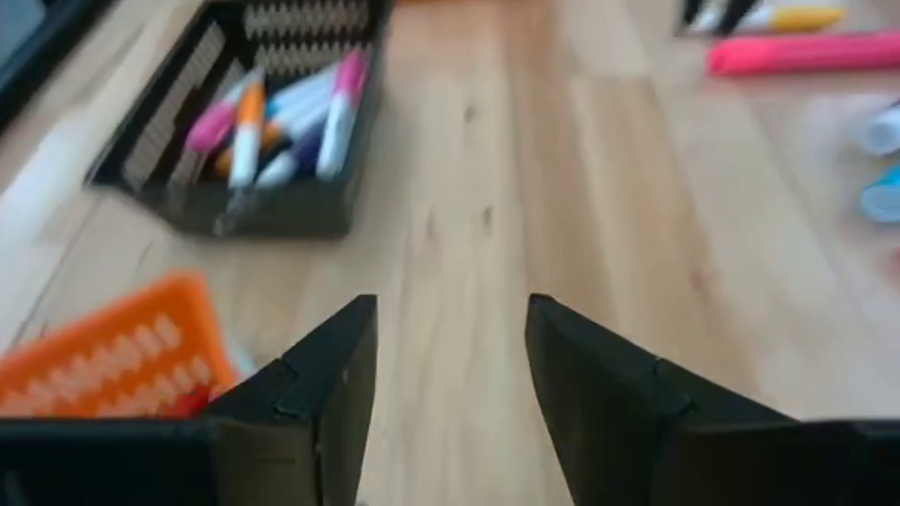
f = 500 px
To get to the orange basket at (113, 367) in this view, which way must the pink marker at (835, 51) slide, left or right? left
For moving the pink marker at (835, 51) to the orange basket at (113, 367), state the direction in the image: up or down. down
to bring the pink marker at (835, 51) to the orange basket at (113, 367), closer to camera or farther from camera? closer
